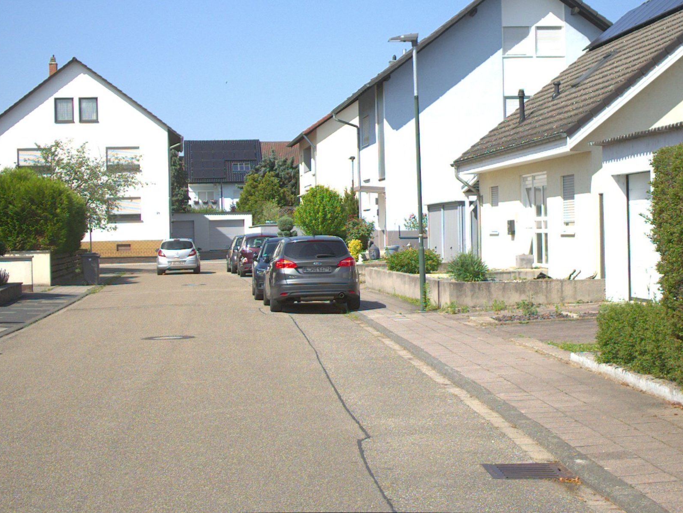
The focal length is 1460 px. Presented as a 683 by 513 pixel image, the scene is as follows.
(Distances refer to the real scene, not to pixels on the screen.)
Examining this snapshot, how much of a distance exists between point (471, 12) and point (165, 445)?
46472 millimetres

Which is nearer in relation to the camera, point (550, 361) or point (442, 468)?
point (442, 468)

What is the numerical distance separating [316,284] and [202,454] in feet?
59.2

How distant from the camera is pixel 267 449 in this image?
10.3 meters

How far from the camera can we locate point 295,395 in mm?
13761

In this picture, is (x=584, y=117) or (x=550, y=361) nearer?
(x=550, y=361)

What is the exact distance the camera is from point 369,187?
68847mm

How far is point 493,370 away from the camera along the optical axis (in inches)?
615

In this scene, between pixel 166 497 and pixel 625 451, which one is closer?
pixel 166 497

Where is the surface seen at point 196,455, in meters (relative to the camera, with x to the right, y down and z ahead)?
(-1.00, 1.35, 10.03)

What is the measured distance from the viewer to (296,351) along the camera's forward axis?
18813 millimetres

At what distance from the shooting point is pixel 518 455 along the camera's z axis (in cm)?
1005

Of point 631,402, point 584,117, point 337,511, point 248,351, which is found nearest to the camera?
point 337,511

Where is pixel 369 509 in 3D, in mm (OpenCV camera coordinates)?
(159, 1417, 8251)

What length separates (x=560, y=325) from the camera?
862 inches

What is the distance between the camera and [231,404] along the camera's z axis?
42.5 ft

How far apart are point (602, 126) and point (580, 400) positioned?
16.8 meters

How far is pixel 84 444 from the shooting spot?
1066cm

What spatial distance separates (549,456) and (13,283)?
28.8m

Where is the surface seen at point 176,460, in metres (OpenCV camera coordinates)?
(-1.12, 1.37, 9.89)

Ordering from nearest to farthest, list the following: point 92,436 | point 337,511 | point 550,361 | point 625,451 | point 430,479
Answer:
1. point 337,511
2. point 430,479
3. point 625,451
4. point 92,436
5. point 550,361

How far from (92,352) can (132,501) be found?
1081 cm

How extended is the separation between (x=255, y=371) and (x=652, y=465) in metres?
7.32
